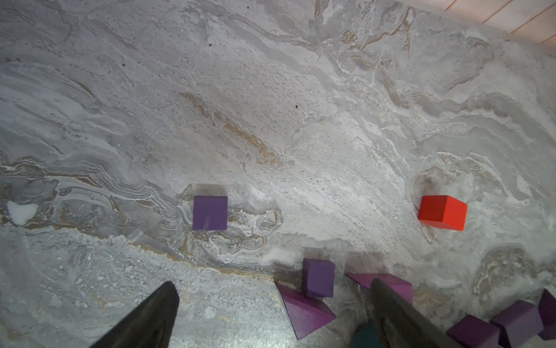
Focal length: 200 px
If a scanner swept across the photo starting from its left edge, which would it reach first, the purple wedge or the purple cube at (209, 213)?
The purple cube
Counting pixel rows from the top of the image, which of the purple cube at (209, 213) or the purple wedge has the higher row index?
The purple wedge
After applying np.flipud to the image, which would appear higher, the purple cube at (209, 213) or the purple wedge?
The purple wedge
After rotating the photo 90 degrees clockwise, is the purple cube at (209, 213) lower or higher than the purple wedge?
Higher
